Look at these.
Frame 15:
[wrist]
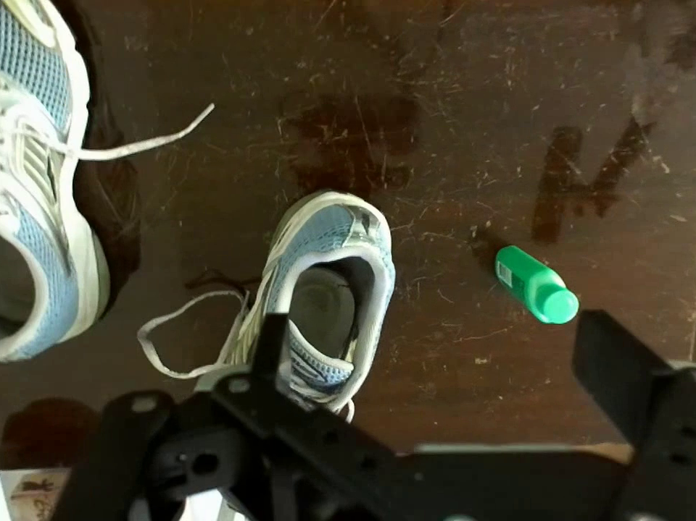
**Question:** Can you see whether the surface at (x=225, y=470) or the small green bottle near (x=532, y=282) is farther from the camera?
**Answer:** the small green bottle near (x=532, y=282)

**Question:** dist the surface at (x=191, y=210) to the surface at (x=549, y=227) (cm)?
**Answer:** about 28.0 centimetres

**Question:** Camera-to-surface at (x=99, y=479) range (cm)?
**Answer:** about 8.4 centimetres

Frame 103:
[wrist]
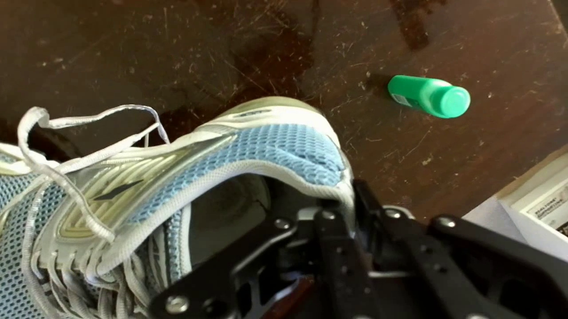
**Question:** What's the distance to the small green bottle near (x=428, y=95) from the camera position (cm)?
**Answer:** about 26.2 centimetres

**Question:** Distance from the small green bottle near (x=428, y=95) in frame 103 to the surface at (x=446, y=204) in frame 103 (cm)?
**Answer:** about 16.4 centimetres

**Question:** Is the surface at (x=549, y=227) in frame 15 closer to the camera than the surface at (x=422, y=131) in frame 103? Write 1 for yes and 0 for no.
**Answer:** 0

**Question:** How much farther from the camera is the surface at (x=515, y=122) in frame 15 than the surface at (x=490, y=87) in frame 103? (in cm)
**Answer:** 6.8 centimetres

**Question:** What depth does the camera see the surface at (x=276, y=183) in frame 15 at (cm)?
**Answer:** about 40.8 centimetres

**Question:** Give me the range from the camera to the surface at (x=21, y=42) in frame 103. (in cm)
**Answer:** about 30.1 centimetres

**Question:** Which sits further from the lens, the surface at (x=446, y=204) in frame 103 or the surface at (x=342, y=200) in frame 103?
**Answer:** the surface at (x=446, y=204) in frame 103

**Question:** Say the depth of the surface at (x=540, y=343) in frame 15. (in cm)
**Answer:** about 44.3 centimetres

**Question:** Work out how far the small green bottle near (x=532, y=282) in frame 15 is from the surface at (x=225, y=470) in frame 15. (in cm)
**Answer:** about 28.8 centimetres

